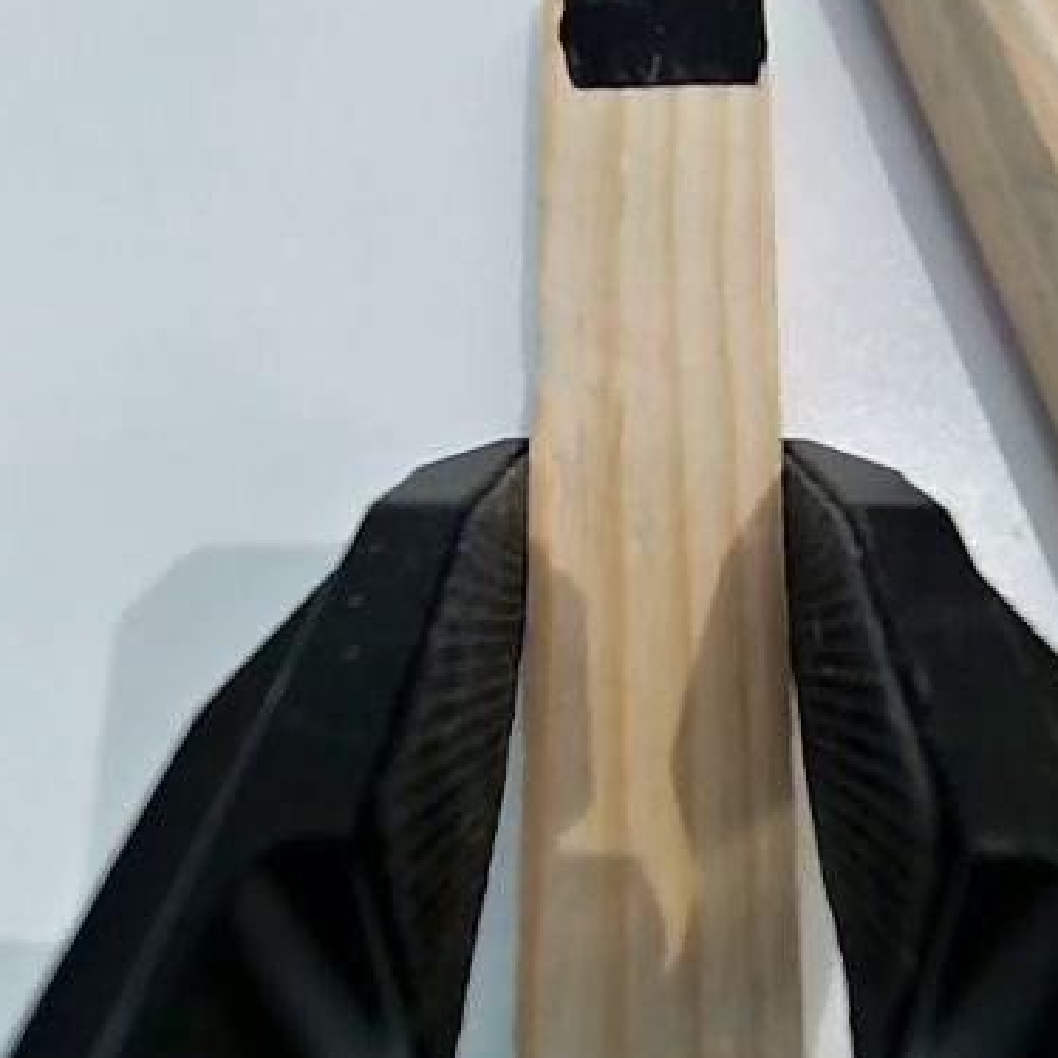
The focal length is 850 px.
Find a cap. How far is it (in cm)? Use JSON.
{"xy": [657, 12], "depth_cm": 10.5}
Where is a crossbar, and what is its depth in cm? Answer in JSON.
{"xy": [652, 304], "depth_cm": 9.8}
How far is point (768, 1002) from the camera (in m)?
0.081
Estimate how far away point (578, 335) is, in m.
0.097
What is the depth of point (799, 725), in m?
0.086
